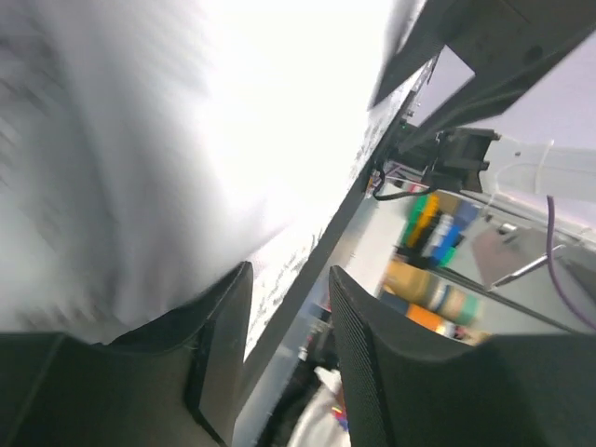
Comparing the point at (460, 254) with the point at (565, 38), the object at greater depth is the point at (460, 254).
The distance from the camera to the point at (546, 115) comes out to 70 centimeters.
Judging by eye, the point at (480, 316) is 283 centimeters from the camera.
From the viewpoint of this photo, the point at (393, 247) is 300 centimeters away.
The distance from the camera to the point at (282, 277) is 29 centimeters.
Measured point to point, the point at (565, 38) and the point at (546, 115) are 65 centimeters apart.
